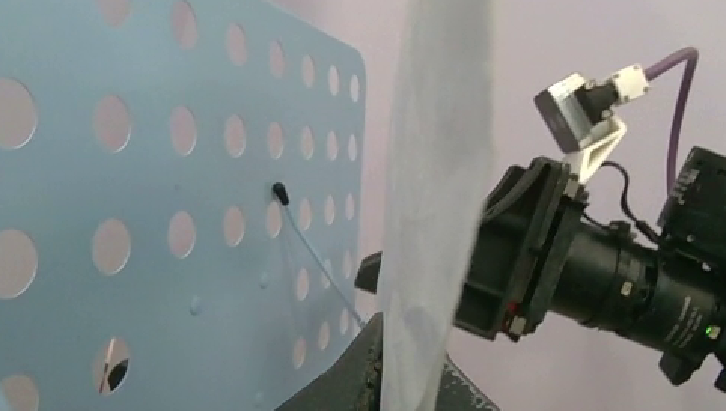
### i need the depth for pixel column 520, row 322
33.9 centimetres

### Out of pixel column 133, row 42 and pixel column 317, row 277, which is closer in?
pixel column 133, row 42

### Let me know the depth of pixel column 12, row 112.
18.8 centimetres

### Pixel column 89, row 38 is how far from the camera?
21.5 centimetres

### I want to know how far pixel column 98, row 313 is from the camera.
22.0 centimetres

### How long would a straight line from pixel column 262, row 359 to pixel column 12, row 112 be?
18.0 centimetres

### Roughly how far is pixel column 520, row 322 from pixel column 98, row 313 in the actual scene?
21.0 centimetres

